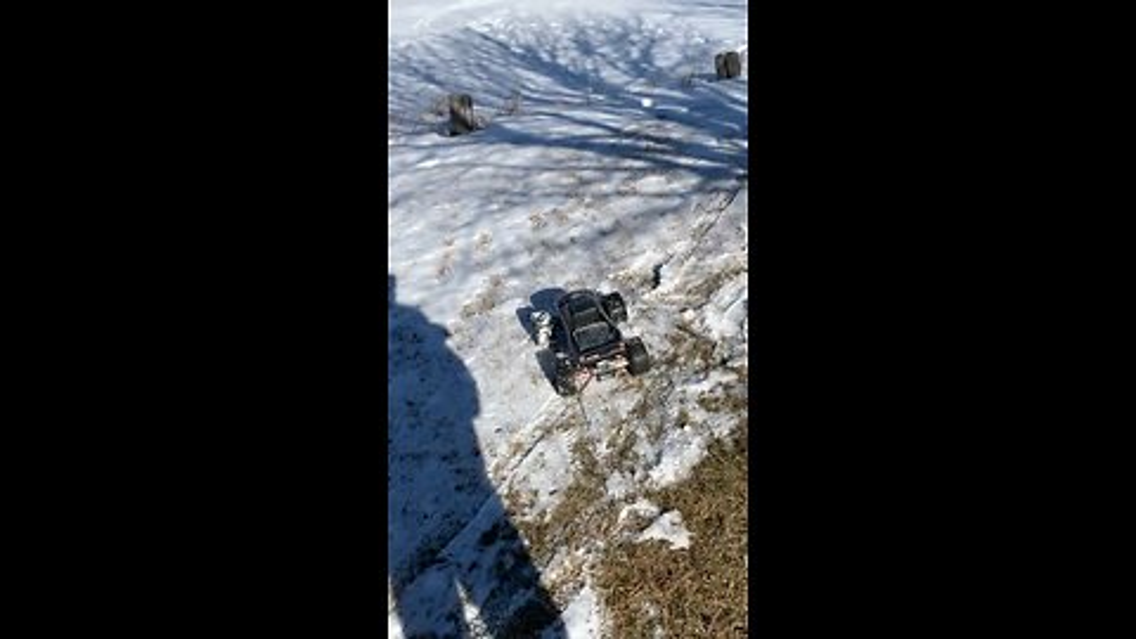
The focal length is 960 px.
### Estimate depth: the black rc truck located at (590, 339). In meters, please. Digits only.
3.24

